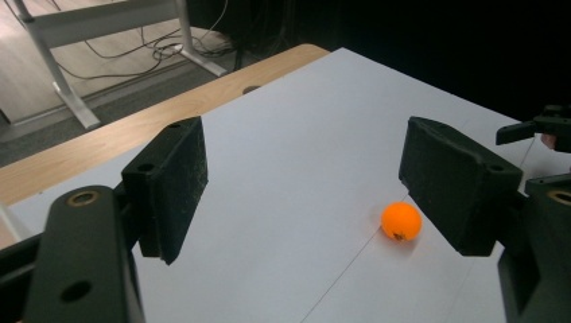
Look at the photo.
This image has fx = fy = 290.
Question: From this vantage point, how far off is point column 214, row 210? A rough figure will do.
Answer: Roughly 32 centimetres from the viewpoint.

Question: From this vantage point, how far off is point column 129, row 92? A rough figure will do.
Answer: Roughly 168 centimetres from the viewpoint.

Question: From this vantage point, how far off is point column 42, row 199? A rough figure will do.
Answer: Roughly 32 centimetres from the viewpoint.

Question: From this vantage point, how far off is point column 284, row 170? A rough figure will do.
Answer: Roughly 37 centimetres from the viewpoint.

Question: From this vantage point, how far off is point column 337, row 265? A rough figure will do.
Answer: Roughly 29 centimetres from the viewpoint.

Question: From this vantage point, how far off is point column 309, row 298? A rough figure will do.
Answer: Roughly 26 centimetres from the viewpoint.

